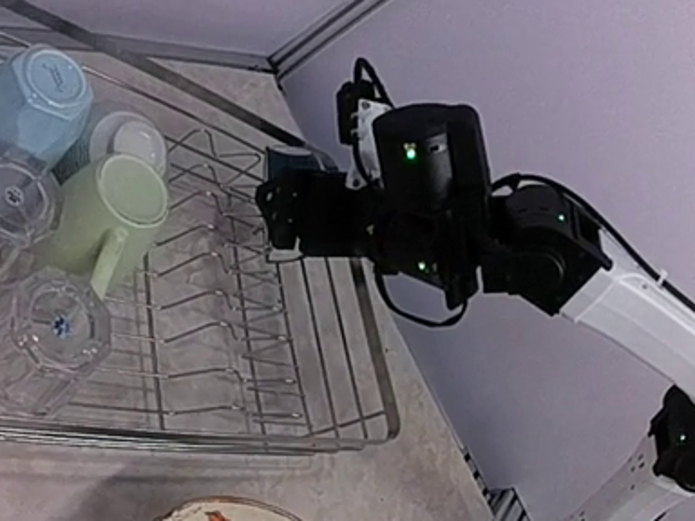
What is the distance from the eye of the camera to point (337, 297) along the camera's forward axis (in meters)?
0.776

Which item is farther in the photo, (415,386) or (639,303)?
(415,386)

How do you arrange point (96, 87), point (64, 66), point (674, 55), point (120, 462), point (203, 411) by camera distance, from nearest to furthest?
point (64, 66) < point (120, 462) < point (203, 411) < point (96, 87) < point (674, 55)

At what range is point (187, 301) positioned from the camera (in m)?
0.570

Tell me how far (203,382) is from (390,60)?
0.559 meters

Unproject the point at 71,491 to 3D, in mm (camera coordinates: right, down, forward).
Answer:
(-195, 155, 398)

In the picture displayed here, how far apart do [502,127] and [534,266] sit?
46.9 cm

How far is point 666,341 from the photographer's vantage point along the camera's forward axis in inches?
16.32

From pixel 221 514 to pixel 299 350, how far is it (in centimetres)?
26.8

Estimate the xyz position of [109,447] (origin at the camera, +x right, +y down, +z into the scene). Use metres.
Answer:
(-0.178, 0.135, 0.438)

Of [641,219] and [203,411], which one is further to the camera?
[641,219]

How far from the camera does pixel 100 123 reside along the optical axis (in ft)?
1.553

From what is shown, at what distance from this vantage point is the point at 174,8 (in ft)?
2.286

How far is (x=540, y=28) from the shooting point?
0.783 m

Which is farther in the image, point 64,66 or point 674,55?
point 674,55

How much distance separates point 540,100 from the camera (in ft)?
2.620

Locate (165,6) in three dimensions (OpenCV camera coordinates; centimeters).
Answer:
(-21.3, -29.6, 68.6)

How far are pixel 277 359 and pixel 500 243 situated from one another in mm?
299

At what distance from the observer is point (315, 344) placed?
27.45 inches

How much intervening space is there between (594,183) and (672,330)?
40.6 cm

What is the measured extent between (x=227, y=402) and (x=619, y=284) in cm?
34.7

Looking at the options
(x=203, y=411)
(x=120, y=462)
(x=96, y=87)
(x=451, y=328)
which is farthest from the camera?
(x=451, y=328)

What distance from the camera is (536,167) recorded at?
2.671ft
